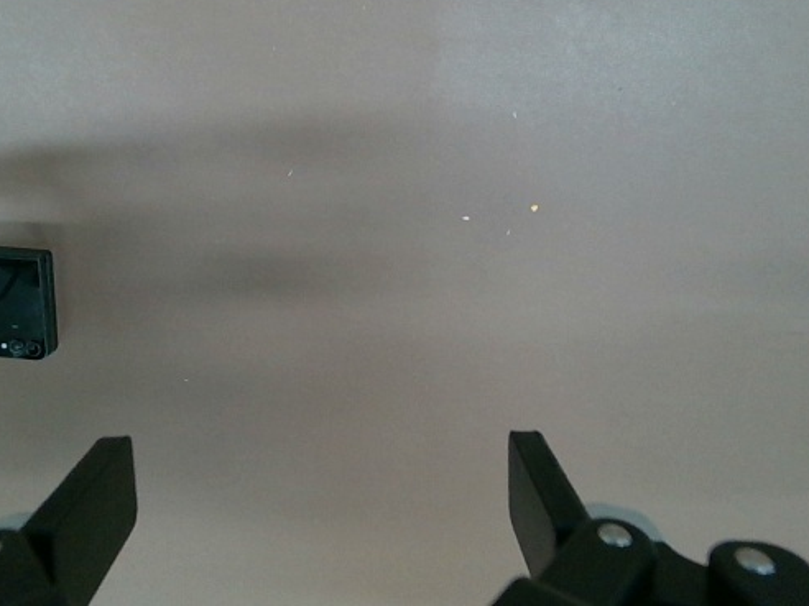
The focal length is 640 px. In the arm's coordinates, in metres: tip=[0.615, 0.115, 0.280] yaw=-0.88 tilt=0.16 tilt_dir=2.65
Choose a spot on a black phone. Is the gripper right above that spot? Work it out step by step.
Black phone: at (4, 284)
Spot straight below the gripper: (403, 229)
Offset right in the image ≈ -0.294 m
Offset up in the image ≈ -0.042 m
Image right, in the arm's axes = (cos(yaw), sin(yaw)) = (cos(-0.88), sin(-0.88)) = (0.637, -0.771)
Image up, in the arm's axes = (-sin(yaw), cos(yaw)) = (0.771, 0.637)
Move = offset right × image right + offset up × image up = -0.294 × (0.637, -0.771) + (-0.042) × (0.771, 0.637) = (-0.220, 0.200) m
New position = tip + move = (0.615, 0.115) + (-0.220, 0.200) = (0.395, 0.315) m
Distance to move = √((-0.220)² + 0.200²) = 0.297 m
Lined up (within 0.02 m)? 0.297 ≥ 0.02, so no
